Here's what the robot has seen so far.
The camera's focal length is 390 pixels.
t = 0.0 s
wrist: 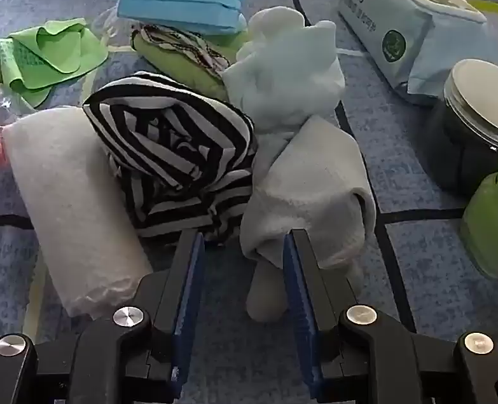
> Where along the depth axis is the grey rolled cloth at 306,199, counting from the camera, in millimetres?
149 mm
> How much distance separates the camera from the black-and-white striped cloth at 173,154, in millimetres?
153 mm
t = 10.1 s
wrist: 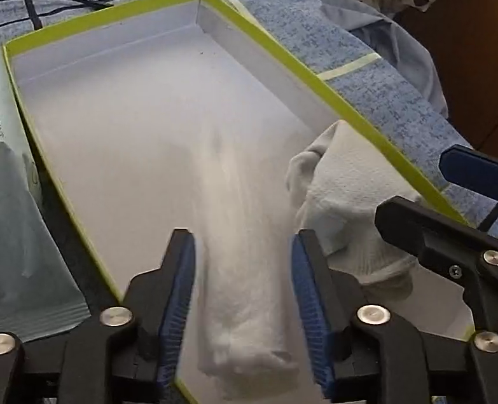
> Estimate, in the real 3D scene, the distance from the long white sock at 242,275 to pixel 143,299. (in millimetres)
73 mm
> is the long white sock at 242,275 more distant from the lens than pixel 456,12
No
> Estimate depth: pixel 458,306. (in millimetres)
191 mm
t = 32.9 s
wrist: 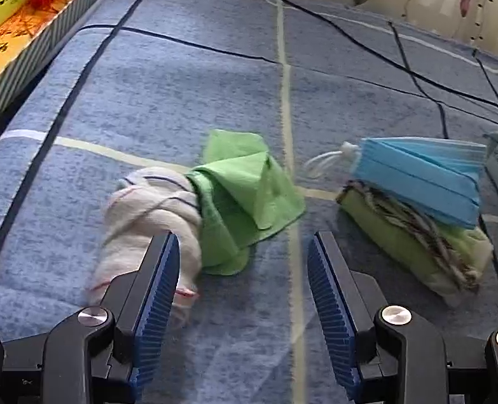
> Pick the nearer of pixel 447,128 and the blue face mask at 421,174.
The blue face mask at 421,174
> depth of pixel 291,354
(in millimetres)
189 mm
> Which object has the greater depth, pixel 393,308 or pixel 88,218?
Pixel 88,218
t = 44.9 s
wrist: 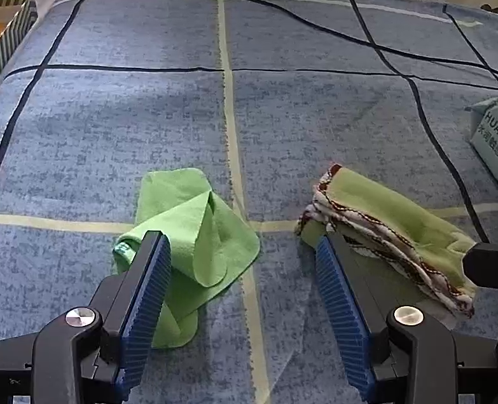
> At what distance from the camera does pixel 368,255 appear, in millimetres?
196 mm
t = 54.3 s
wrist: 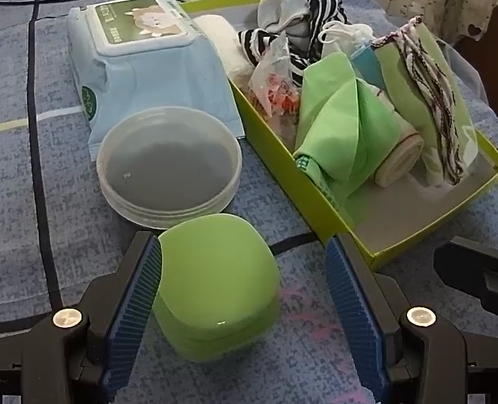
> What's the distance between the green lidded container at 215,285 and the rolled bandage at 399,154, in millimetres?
144 mm
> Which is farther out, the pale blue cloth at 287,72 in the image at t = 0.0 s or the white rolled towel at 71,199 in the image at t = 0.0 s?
The pale blue cloth
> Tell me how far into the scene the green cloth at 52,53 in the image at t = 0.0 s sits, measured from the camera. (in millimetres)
236 mm
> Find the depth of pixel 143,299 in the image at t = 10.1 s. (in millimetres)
88 mm
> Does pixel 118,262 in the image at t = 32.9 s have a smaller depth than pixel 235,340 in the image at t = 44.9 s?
Yes
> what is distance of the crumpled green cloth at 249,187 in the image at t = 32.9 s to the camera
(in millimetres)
206 mm
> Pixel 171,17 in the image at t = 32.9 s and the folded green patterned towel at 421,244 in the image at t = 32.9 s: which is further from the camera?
Pixel 171,17 in the image at t = 32.9 s
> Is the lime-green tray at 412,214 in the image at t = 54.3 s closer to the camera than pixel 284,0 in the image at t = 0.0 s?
Yes
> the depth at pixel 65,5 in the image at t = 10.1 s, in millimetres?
269 mm
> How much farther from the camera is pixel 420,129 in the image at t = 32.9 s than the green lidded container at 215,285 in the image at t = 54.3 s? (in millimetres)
201 mm
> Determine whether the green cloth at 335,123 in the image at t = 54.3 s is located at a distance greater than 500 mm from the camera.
No
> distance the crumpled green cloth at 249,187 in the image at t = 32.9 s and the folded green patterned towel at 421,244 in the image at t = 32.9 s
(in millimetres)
112 mm
